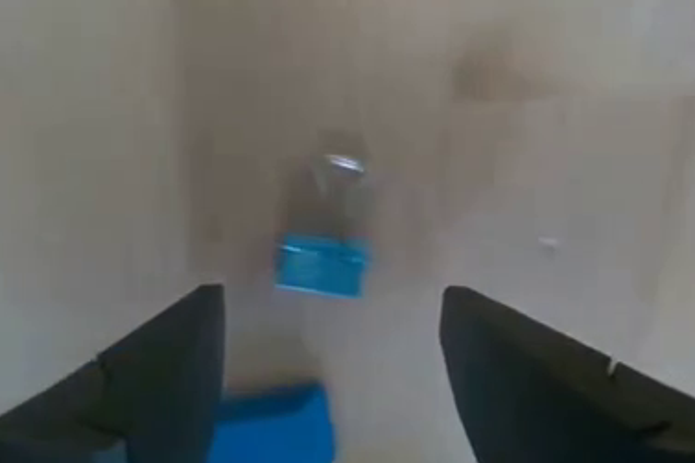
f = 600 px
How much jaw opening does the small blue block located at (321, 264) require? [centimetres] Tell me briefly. That'd be about 1.0cm.
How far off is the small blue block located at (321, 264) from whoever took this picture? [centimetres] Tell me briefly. About 11.3cm from the camera.
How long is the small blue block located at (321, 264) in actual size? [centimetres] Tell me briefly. 1.7cm.
